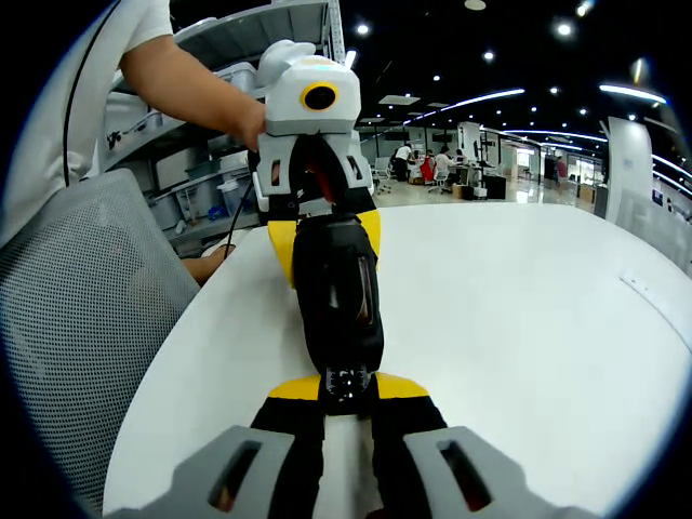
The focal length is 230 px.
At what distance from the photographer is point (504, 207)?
0.476m

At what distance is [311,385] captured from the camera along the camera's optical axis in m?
0.091

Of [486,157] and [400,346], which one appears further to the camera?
[486,157]

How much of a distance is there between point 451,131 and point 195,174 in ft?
19.740

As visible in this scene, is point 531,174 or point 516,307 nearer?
point 516,307

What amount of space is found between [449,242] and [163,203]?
4.925 feet

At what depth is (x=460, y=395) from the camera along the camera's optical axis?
0.102 m

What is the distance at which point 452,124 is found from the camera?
4.756 meters

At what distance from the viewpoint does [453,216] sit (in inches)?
16.11

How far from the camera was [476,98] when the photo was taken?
336.9cm

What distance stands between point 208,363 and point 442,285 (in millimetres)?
212

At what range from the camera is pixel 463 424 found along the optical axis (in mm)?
86

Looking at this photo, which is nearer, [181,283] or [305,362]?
[305,362]

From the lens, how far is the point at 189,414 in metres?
0.094

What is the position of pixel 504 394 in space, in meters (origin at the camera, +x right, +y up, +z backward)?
(0.088, -0.072, -0.094)

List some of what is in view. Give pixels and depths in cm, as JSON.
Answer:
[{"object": "case", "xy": [336, 291], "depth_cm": 11.1}]

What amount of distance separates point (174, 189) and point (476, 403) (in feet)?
5.020

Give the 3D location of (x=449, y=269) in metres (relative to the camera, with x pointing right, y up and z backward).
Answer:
(0.105, -0.002, -0.228)
